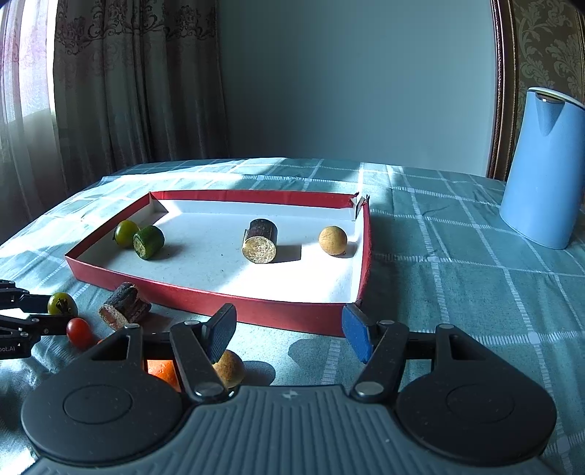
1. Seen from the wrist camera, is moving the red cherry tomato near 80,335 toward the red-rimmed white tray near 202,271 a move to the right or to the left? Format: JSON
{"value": "right"}
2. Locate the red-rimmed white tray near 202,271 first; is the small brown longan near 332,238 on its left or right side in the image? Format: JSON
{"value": "right"}
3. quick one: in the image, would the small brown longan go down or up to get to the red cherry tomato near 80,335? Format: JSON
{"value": "down"}
